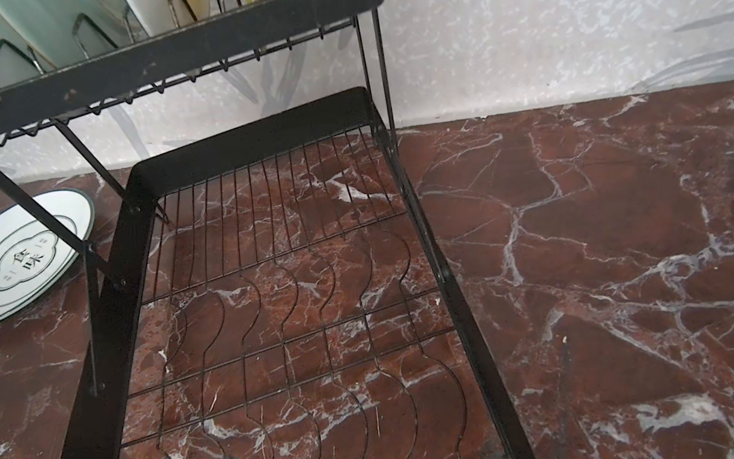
### How much distance separates the camera from the spot at pixel column 655, row 421? Round it.
About 0.28 metres

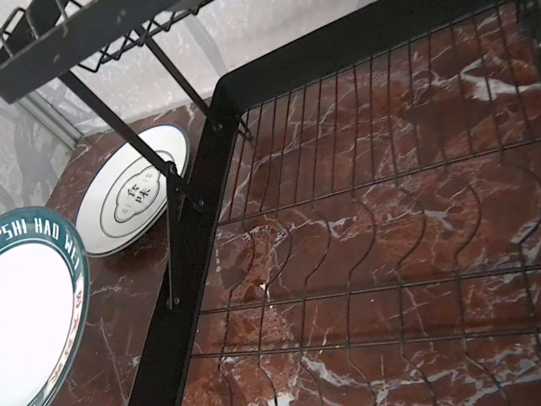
### How much distance separates the camera from the spot at pixel column 462, row 352? Round it.
About 0.28 metres

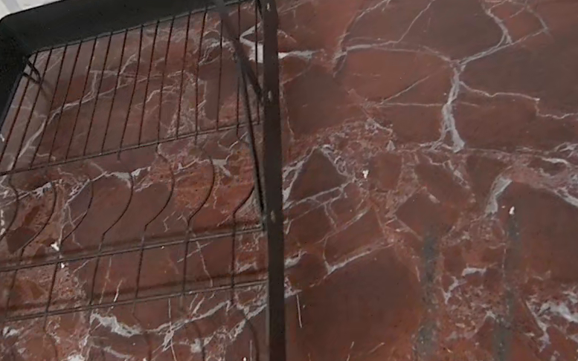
### How much distance separates the camera from the spot at pixel column 237, row 309? Round it.
About 0.36 metres

